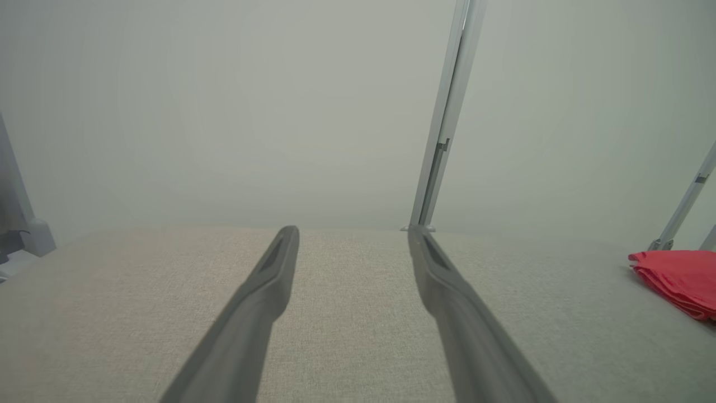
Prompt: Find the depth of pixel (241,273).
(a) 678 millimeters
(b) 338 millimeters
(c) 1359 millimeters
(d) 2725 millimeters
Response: b

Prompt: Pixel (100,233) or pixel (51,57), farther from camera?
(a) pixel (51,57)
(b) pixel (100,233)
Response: a

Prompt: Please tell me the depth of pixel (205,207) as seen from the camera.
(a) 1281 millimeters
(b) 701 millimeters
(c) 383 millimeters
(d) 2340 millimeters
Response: b

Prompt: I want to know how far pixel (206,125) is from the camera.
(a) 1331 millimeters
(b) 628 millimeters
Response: b

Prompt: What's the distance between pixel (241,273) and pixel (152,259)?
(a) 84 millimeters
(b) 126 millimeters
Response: b

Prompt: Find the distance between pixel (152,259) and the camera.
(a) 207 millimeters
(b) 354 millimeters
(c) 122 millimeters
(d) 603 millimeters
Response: b

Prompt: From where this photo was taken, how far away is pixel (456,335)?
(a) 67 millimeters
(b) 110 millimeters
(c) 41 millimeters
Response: a

